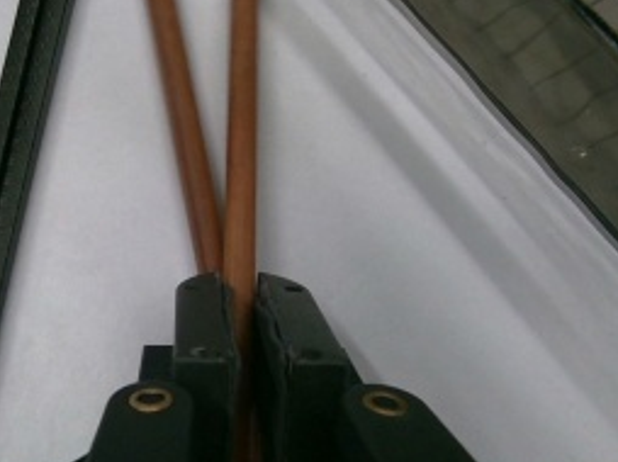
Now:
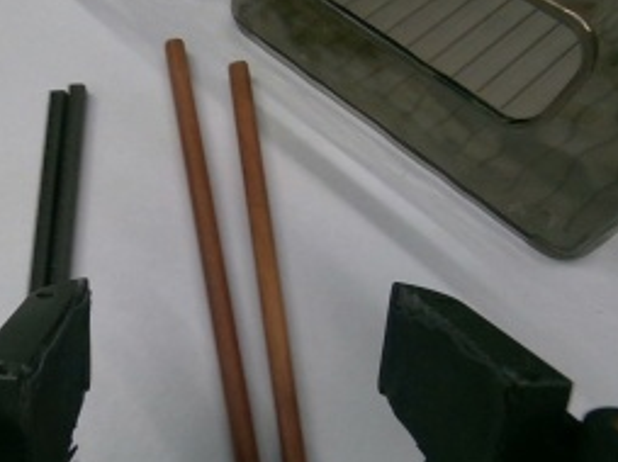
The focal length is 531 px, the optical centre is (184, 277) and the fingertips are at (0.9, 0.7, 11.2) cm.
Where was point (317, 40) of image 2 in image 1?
out of view
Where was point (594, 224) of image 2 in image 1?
out of view
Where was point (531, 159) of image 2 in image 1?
out of view
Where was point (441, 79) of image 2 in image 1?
[577, 12]
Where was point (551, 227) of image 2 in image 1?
out of view
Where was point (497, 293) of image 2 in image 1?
[574, 323]
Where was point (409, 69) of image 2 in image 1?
out of view
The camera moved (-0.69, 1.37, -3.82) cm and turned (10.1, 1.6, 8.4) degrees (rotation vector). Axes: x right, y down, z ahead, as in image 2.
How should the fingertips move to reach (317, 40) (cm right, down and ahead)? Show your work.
Match in image 1: out of view, so can't triangulate
Estimated depth: about 17.4 cm
Right of the camera = (x - centre x) * depth / focal length = (317 - 184) * 17.4 / 531 = 4.4 cm
Down from the camera = (y - centre y) * depth / focal length = (40 - 277) * 17.4 / 531 = -7.8 cm
From the fingertips = (right, down, depth) - fingertips = (4.4, -7.8, 17.4) - (0.9, 0.7, 11.2) = (3.5, -8.5, 6.2) cm
Is that point where the fingertips would close? no
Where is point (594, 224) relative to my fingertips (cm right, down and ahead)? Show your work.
Match in image 1: out of view, so can't triangulate
Estimated depth: about 14.5 cm
Right of the camera = (x - centre x) * depth / focal length = (594 - 184) * 14.5 / 531 = 11.2 cm
Down from the camera = (y - centre y) * depth / focal length = (224 - 277) * 14.5 / 531 = -1.4 cm
From the fingertips = (right, down, depth) - fingertips = (11.2, -1.4, 14.5) - (0.9, 0.7, 11.2) = (10.3, -2.1, 3.3) cm
Is that point where the fingertips would close? no
